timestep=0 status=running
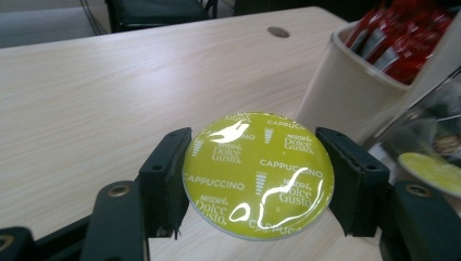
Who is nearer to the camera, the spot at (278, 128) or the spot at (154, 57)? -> the spot at (278, 128)
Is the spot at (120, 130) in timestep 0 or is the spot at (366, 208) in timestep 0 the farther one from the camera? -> the spot at (120, 130) in timestep 0
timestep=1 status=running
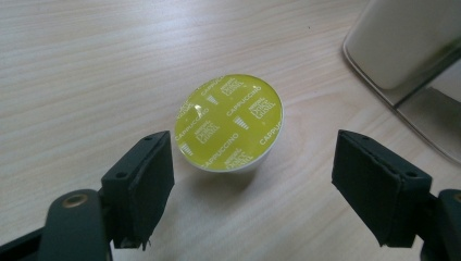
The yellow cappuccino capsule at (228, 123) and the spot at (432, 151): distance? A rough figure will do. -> 0.17 meters
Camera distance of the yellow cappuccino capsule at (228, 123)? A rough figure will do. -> 0.11 meters
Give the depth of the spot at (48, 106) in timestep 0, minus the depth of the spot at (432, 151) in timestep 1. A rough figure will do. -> 0.08 meters
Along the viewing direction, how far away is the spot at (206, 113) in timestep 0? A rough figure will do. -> 0.30 meters
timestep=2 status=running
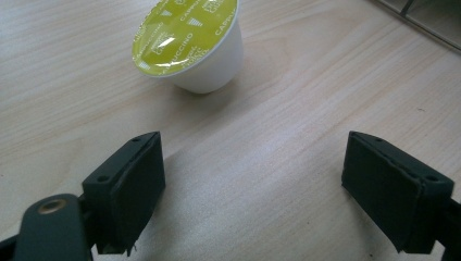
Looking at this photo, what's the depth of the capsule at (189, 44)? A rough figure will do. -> 0.10 meters
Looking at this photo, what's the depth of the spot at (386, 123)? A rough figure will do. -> 0.12 meters
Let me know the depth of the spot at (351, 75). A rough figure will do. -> 0.14 meters
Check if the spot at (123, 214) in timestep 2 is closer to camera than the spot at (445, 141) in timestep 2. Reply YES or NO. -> YES
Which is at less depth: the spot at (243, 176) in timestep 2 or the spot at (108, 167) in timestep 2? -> the spot at (108, 167) in timestep 2
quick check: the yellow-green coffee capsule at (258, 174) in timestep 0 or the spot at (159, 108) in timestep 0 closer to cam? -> the yellow-green coffee capsule at (258, 174) in timestep 0
